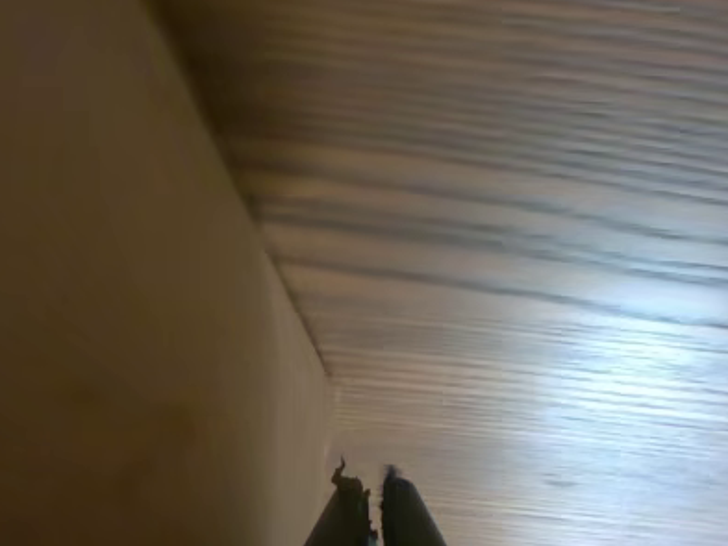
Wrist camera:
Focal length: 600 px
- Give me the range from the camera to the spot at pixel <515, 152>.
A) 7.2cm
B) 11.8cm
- B
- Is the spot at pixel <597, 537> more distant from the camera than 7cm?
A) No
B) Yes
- B
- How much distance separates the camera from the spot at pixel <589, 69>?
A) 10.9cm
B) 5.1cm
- A
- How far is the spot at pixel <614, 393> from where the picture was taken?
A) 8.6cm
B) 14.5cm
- B
